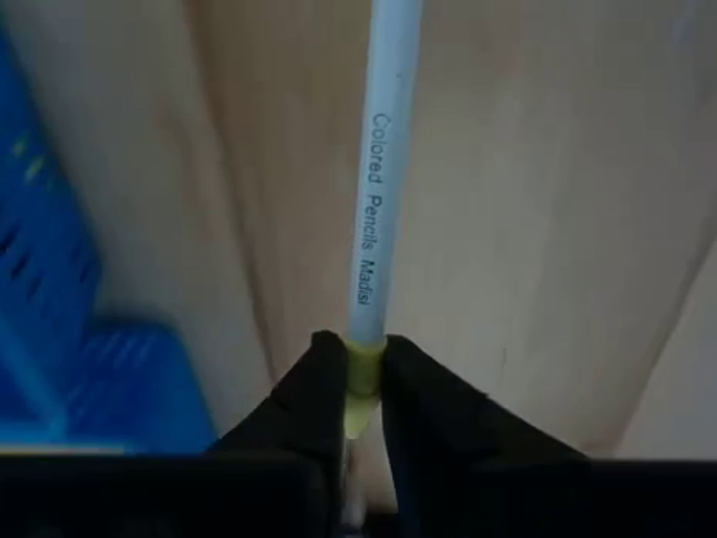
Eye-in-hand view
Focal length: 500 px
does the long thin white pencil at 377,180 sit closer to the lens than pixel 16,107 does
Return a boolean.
True

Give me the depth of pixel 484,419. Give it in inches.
2.7 in.

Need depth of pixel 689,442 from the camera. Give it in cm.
21.2 cm.

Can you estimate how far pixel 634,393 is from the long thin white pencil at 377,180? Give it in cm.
16.1 cm.

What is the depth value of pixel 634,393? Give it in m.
0.194 m.

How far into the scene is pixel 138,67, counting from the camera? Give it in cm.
12.3 cm.

